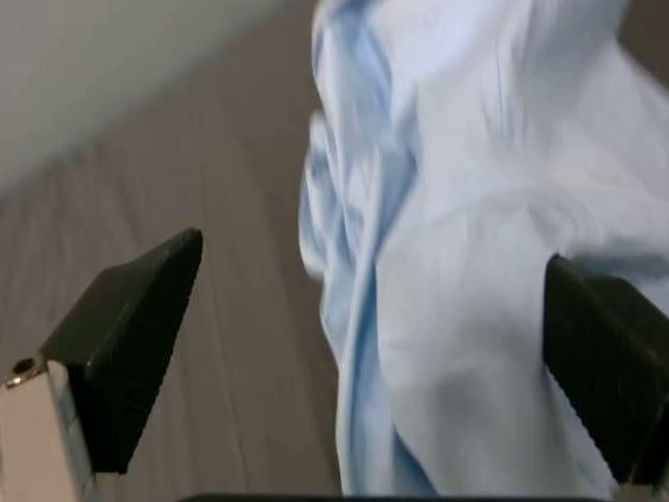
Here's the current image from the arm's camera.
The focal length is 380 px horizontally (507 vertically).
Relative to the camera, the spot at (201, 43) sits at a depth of 57 cm.
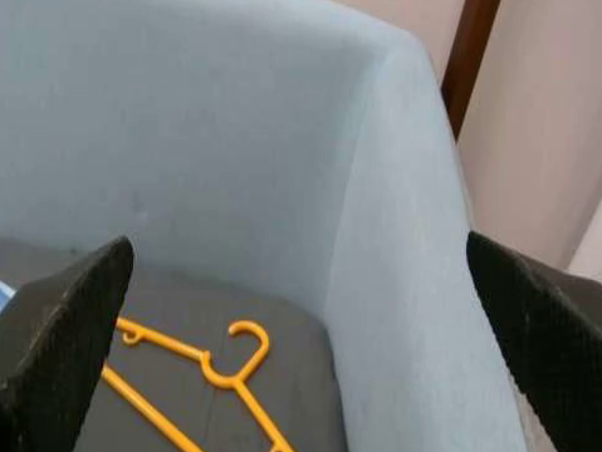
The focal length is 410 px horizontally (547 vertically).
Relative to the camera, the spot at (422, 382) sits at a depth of 36 cm.
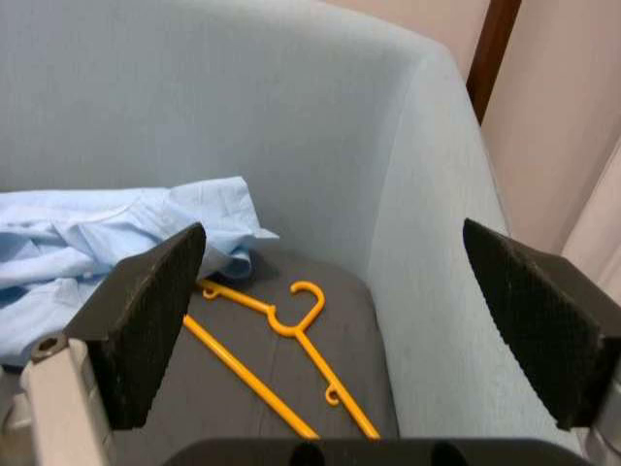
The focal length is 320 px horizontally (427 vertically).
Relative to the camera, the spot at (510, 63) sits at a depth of 69 cm.
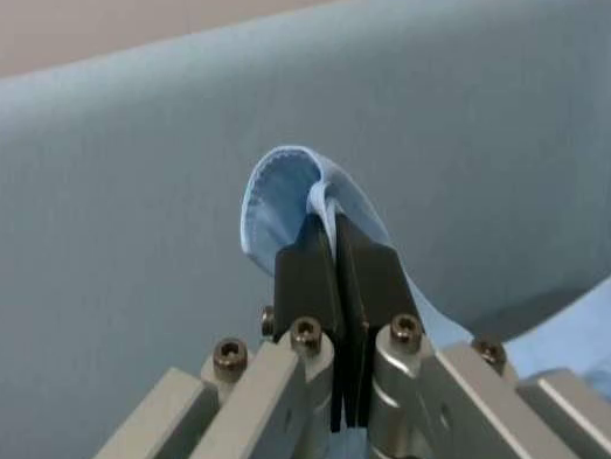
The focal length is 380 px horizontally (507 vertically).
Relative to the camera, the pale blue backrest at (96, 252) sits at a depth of 42 cm.
